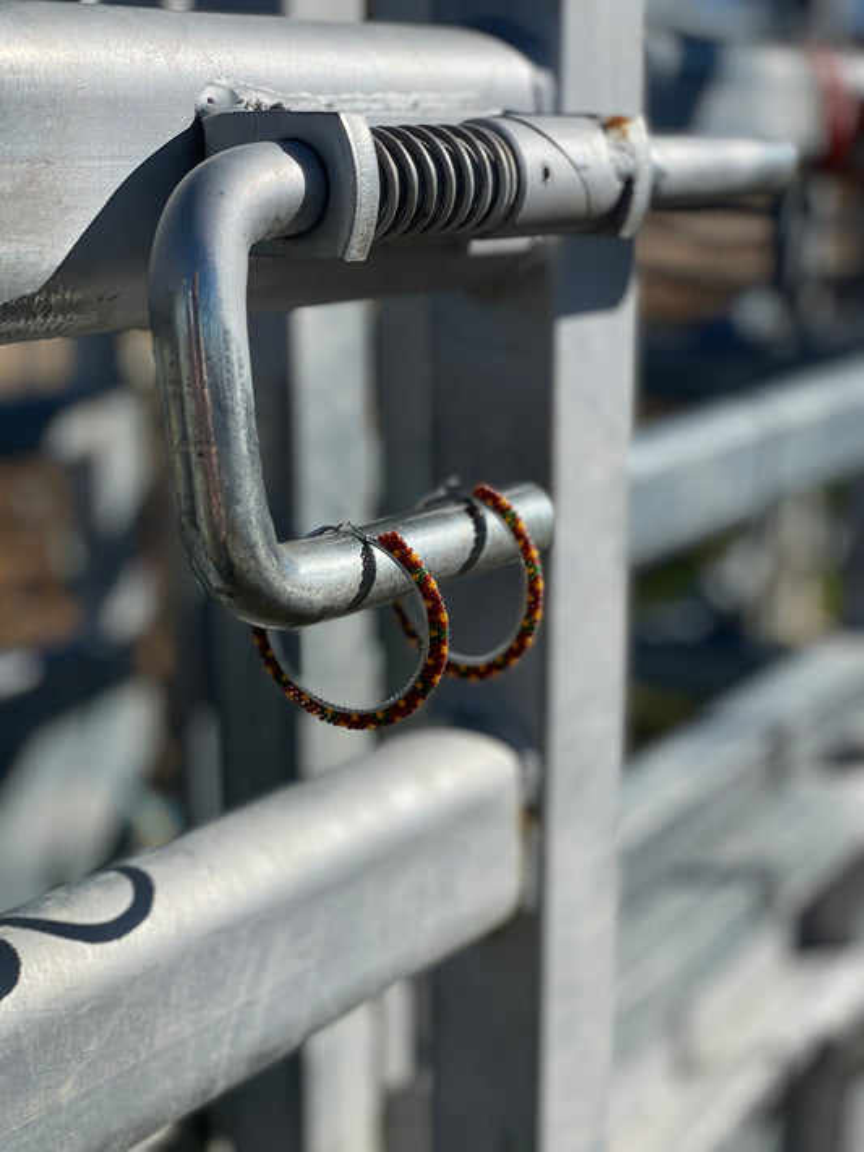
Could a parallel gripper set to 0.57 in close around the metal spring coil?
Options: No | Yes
No

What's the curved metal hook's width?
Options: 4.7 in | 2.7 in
4.7 in

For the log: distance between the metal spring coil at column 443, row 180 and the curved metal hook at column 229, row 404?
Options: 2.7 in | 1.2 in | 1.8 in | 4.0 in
4.0 in

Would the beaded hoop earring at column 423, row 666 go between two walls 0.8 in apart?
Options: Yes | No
No

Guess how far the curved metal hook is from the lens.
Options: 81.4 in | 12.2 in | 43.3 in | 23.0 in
23.0 in

